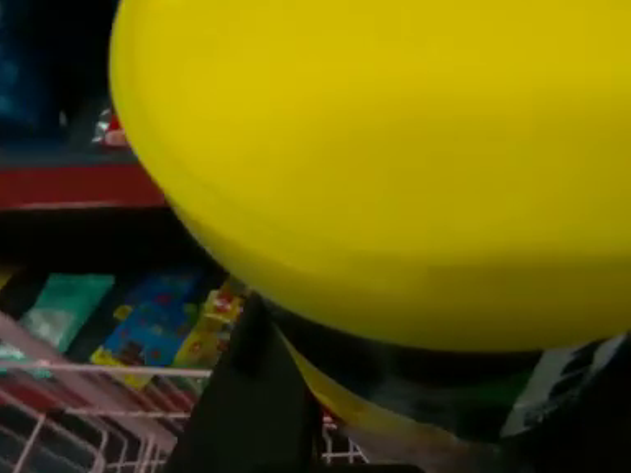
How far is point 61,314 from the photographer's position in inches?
36.67

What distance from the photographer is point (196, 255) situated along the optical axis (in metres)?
0.98

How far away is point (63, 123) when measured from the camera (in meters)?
0.61

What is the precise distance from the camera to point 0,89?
1.881 feet

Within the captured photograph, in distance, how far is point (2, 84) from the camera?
57.3cm

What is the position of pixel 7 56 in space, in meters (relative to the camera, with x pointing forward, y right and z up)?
(0.577, -0.309, 0.183)

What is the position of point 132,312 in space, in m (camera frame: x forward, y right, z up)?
(0.921, -0.298, -0.128)

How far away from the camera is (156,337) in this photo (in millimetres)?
882

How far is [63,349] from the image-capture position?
0.90m

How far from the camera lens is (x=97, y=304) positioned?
963mm

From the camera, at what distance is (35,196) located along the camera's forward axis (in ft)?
1.83
